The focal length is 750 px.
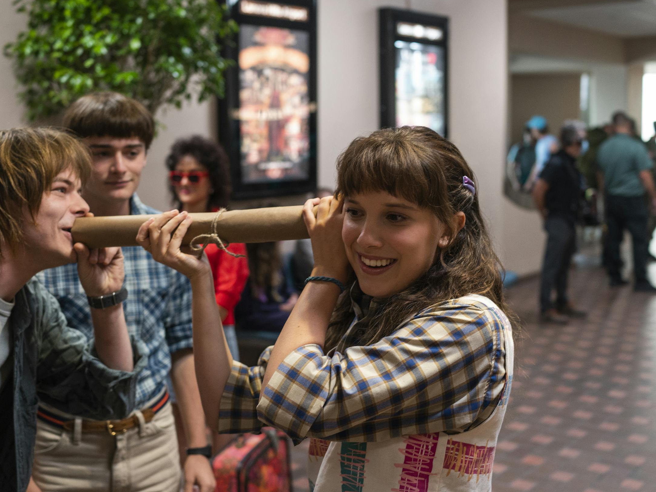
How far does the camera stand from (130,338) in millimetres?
1838

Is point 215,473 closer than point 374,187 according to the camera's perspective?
No

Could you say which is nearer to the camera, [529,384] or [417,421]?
[417,421]

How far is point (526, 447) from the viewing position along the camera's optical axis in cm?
423

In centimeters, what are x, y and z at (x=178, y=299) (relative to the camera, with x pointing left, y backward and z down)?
(42, -208, 15)

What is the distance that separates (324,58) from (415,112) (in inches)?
51.8

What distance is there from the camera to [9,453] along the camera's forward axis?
1.59m

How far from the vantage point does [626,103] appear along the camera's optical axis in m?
15.9

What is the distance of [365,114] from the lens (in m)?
6.83

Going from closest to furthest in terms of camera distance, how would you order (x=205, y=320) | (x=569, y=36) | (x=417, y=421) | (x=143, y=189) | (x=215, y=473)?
1. (x=417, y=421)
2. (x=205, y=320)
3. (x=215, y=473)
4. (x=143, y=189)
5. (x=569, y=36)

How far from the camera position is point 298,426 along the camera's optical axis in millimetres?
1185

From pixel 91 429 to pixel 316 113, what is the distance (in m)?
4.56

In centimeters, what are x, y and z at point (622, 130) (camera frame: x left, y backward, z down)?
(-335, -857, -131)

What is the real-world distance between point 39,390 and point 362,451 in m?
0.94

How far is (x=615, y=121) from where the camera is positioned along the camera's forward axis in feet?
28.8

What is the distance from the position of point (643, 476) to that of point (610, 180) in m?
5.16

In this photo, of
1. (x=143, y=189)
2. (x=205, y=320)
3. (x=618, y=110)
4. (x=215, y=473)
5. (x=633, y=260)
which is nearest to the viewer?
(x=205, y=320)

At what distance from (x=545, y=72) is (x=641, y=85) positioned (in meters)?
2.77

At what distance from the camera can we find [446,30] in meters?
7.48

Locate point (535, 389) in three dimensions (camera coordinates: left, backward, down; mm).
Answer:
(-1443, -5221, 999)

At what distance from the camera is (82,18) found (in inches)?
152

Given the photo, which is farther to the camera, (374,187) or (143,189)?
(143,189)

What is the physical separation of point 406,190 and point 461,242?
0.18m
